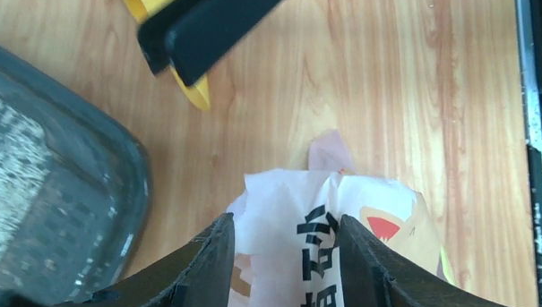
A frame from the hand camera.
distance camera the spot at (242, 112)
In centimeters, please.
33.7
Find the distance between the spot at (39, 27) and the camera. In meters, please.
0.371
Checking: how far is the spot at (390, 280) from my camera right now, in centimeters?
8.3
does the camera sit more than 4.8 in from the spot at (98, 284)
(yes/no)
yes
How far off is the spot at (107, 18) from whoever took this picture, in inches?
14.5
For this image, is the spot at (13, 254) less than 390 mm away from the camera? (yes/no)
yes
